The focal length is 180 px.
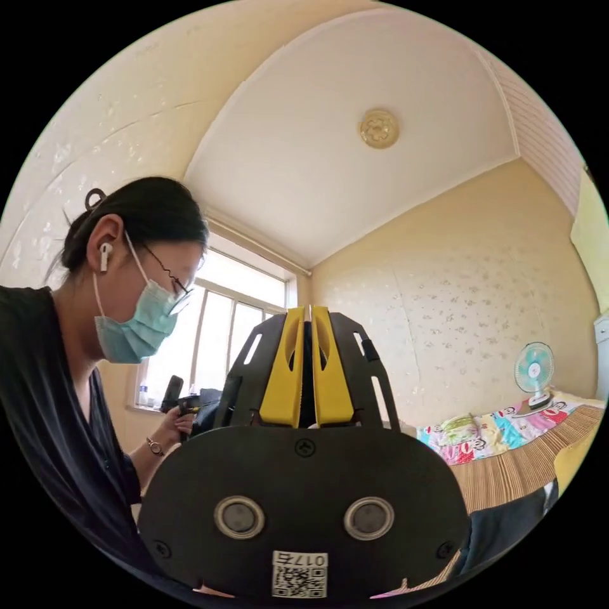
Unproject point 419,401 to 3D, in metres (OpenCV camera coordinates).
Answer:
(1.081, 0.862, 1.359)

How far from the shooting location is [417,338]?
5.159 ft

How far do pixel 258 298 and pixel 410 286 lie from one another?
1974 millimetres

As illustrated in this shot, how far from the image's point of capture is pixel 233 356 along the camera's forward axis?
6.239 ft

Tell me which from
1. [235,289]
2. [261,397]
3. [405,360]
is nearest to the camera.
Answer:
[261,397]

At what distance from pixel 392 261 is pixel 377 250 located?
29.8 cm

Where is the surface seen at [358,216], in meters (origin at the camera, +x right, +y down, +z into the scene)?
(0.721, -1.287, 2.168)

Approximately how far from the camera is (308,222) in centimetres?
230.2

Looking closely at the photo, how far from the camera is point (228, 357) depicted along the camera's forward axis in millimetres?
1855

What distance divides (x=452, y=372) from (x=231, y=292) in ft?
8.511

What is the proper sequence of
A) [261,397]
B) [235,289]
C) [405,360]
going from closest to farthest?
[261,397] < [405,360] < [235,289]

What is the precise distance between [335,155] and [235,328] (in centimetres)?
229.2

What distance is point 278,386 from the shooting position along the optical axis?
0.227 feet

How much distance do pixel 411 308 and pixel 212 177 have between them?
271.4cm

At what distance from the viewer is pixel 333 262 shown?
2.718 meters

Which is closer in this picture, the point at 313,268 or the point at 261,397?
the point at 261,397

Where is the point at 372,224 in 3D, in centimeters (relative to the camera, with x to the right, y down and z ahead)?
(95.6, -123.4, 227.0)

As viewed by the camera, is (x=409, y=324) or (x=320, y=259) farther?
(x=320, y=259)

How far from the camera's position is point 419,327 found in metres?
1.587

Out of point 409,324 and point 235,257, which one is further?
point 235,257

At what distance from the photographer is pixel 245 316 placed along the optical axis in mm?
2226

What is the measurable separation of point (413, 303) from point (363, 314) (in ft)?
2.042

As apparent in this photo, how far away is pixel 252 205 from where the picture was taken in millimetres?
2026
